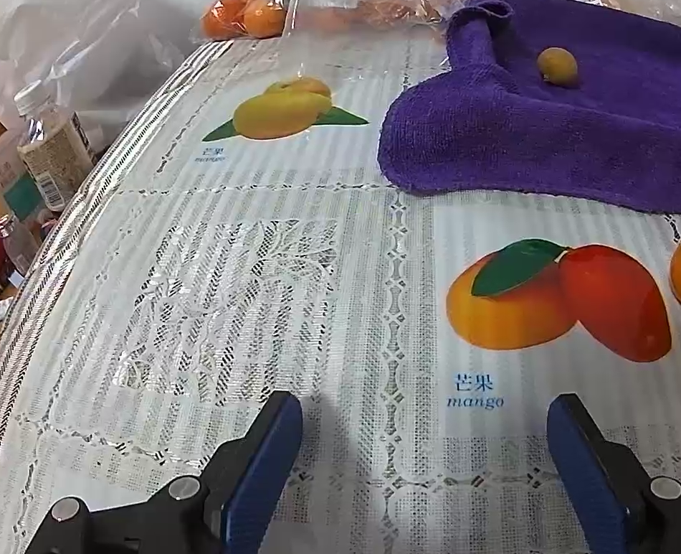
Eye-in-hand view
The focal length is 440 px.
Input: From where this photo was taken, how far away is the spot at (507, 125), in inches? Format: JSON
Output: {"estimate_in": 6.1}
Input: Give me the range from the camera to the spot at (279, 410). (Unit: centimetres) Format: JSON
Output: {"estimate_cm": 10.4}
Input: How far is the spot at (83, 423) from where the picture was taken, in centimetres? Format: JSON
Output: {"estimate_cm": 12.8}
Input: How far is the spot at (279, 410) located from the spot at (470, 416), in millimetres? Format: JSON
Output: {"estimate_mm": 54}
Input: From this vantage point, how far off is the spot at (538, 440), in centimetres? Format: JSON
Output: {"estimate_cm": 10.8}
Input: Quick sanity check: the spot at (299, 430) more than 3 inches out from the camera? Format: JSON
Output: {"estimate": true}
